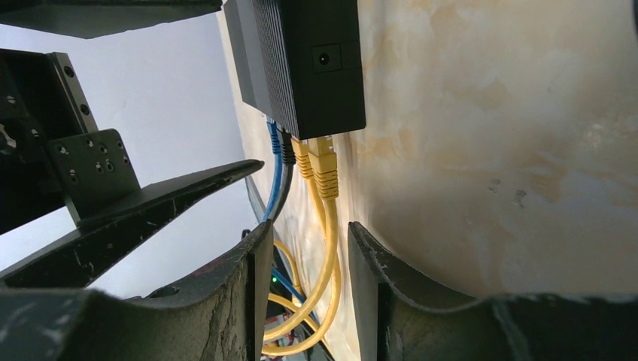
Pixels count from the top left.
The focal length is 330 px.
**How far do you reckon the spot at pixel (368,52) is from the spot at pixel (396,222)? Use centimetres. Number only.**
6.3

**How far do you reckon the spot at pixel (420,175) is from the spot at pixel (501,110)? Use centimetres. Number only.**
3.7

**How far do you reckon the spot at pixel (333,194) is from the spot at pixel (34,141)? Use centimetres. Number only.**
14.2

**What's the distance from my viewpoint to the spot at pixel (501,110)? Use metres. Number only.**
0.069

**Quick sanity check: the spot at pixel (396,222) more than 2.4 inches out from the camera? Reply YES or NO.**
YES

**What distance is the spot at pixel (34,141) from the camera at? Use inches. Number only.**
5.9

